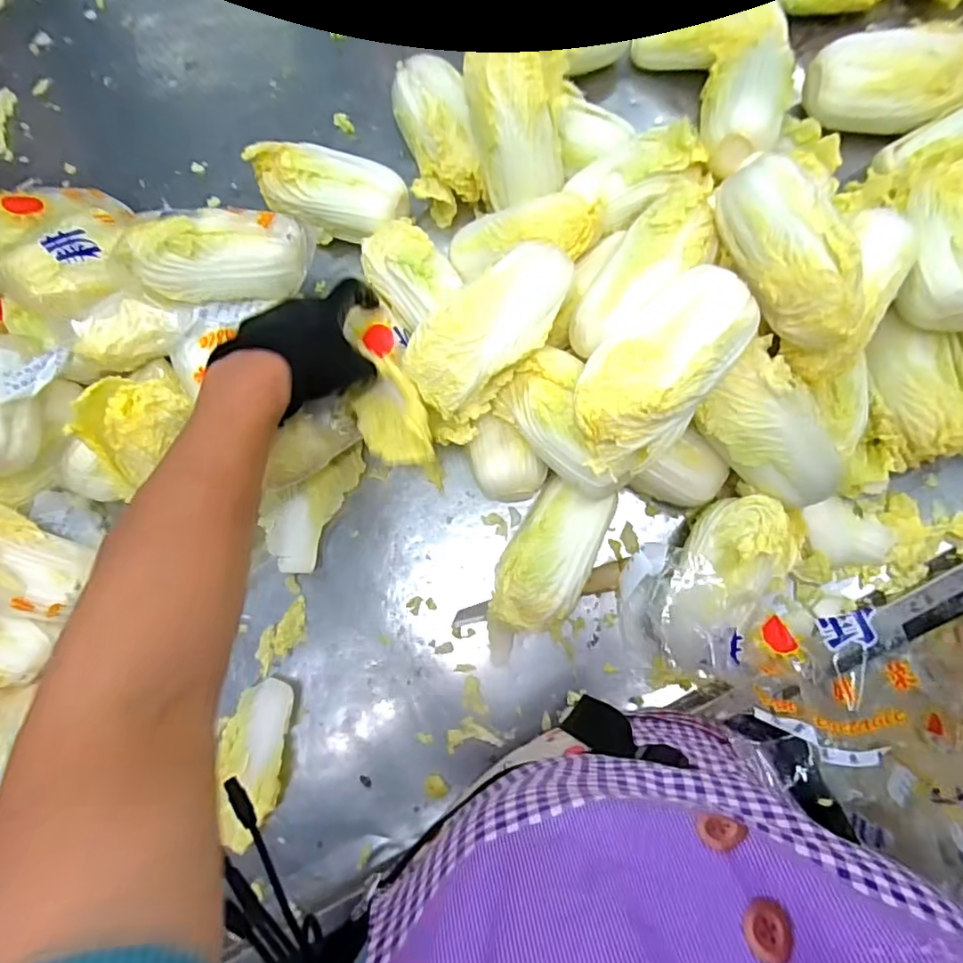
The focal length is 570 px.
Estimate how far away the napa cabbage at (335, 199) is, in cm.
56.9
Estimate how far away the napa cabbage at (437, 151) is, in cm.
57.5
